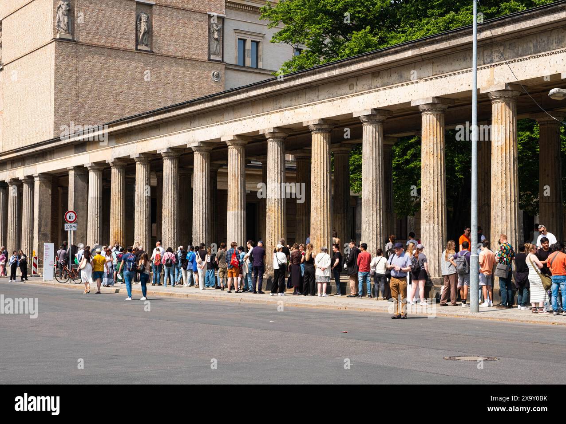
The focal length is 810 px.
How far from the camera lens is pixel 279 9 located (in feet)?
154

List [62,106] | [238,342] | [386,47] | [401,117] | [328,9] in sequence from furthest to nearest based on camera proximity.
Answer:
[62,106], [328,9], [401,117], [386,47], [238,342]

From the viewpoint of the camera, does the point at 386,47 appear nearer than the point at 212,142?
Yes

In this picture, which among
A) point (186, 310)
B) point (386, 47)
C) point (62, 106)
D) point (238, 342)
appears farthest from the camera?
point (62, 106)

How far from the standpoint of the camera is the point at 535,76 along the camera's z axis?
23956 mm

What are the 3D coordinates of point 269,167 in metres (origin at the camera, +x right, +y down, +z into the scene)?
(-0.58, -1.87, 34.12)

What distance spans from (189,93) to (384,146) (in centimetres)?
3073

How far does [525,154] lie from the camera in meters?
36.3

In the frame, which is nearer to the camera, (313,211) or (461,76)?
(461,76)

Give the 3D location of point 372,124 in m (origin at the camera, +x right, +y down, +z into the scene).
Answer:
(3.23, -3.14, 29.34)

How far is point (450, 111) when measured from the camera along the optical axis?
3181cm

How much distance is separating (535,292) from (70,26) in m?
44.3

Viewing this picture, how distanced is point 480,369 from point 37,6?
2136 inches

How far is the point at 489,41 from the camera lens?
2525cm

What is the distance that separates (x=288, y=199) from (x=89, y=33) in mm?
18695

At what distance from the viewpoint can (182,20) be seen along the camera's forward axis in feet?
206

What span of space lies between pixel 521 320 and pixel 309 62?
27.0 m

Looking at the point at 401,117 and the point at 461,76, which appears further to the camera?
the point at 401,117

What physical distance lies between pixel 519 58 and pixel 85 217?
30.8 metres

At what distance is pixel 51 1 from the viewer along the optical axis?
185 feet

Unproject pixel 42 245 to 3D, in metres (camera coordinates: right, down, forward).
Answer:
(-15.10, 2.14, 51.18)

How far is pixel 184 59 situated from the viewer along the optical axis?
6308 cm

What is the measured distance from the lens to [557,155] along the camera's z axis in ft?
98.7
